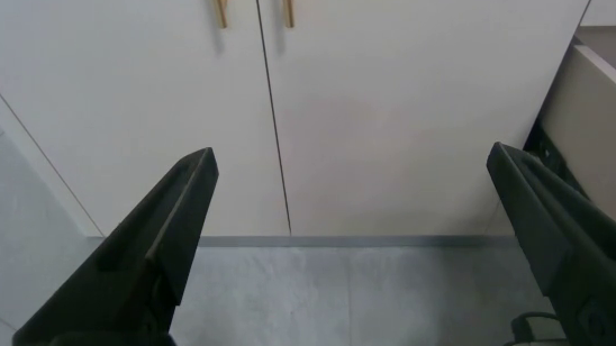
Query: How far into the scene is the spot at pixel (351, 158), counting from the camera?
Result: 23.6 inches
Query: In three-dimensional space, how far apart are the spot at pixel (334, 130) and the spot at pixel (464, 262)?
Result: 18.2 inches
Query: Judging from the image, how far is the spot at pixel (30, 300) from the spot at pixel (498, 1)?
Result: 32.7 inches
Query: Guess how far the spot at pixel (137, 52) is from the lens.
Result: 19.0 inches
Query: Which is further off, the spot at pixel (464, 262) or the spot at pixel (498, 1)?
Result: the spot at pixel (464, 262)
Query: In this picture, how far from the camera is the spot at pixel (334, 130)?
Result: 22.1 inches
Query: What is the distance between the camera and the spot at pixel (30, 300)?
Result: 24.8 inches
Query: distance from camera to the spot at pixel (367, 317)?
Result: 28.0 inches
